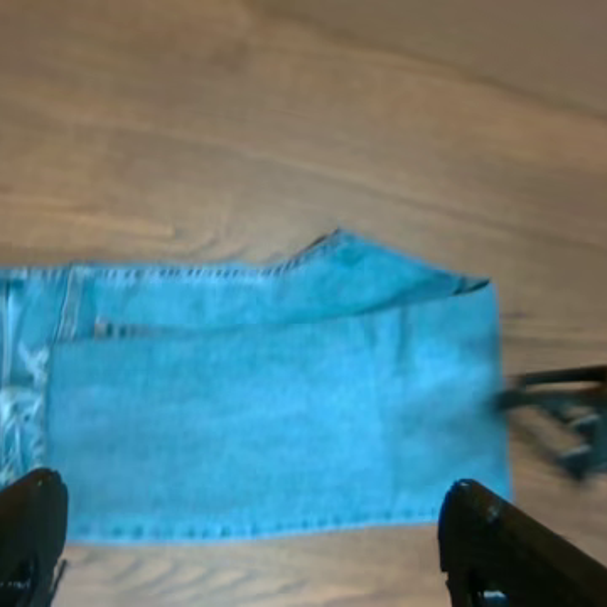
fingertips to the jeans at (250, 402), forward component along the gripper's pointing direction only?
roughly 12.7 inches
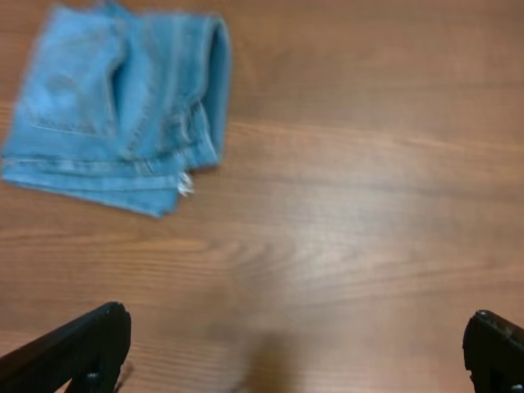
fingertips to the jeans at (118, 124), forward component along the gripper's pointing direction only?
roughly 13.6 inches
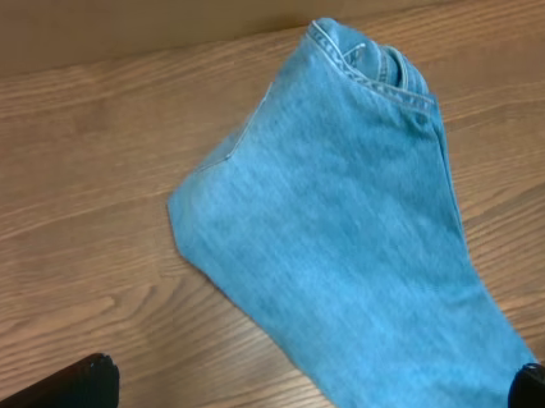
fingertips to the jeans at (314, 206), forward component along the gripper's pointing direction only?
roughly 12.1 inches
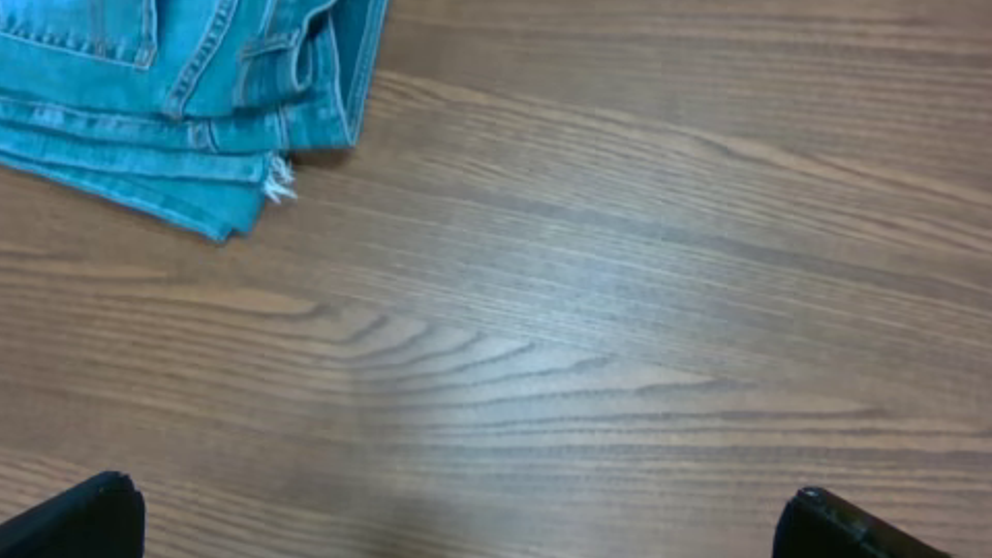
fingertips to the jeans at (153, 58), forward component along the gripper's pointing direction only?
roughly 13.5 inches
